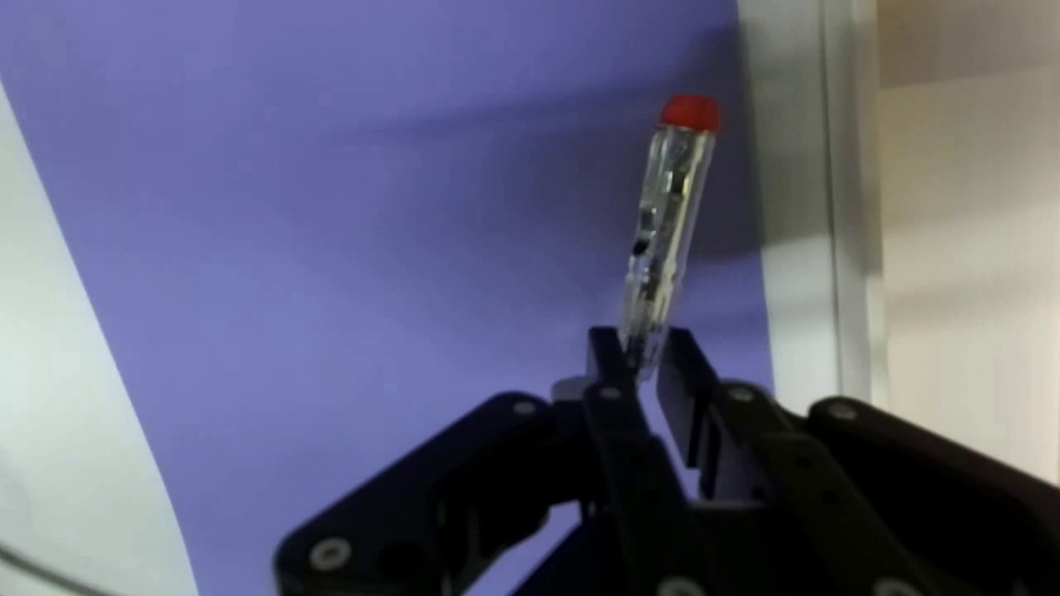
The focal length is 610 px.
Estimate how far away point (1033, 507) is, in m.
0.094
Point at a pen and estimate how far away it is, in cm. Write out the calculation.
Location: (662, 236)
Edges: (636, 232), (690, 245)
Span in the image = sqrt((690 - 636)^2 + (245 - 232)^2) = 56 px
Physical span: about 1.5 cm
Distance = focal length * physical span / span in the image = 610 * 1.5 / 56 = 16.3 cm
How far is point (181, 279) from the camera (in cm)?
23.6
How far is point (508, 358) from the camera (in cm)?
24.5
